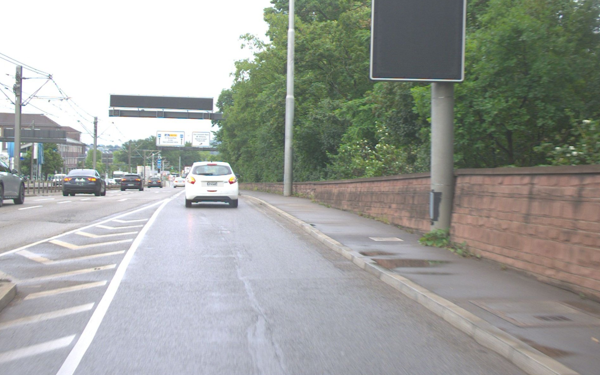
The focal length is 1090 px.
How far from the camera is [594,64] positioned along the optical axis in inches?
908

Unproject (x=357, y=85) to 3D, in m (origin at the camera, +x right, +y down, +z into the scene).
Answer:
(2.81, -5.00, 53.43)

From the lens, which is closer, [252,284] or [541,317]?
[541,317]

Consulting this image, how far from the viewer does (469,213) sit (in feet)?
55.5

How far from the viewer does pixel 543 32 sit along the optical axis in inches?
920

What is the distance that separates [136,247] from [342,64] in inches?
1356

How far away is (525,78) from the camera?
24.9m

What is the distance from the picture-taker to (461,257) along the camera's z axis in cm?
1592

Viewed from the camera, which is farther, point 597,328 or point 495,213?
point 495,213

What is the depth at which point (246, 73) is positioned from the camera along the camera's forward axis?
6807 centimetres

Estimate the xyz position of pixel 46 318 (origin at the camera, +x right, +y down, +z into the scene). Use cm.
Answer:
(-242, 125, 1042)

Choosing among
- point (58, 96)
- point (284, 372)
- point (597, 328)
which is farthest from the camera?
point (58, 96)

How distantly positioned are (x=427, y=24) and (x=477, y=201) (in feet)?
10.0

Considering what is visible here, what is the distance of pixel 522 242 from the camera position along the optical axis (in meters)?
13.8

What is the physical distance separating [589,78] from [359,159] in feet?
39.3

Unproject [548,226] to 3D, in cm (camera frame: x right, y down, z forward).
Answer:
(292, 46, 1280)

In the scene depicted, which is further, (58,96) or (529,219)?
(58,96)

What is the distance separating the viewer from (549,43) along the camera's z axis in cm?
2352

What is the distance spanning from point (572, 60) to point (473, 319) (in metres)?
14.5

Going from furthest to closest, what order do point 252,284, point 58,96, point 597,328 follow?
point 58,96 → point 252,284 → point 597,328

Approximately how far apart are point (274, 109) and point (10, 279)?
43.6m

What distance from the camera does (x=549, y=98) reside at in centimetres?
2451

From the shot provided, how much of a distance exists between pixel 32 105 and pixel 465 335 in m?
63.9
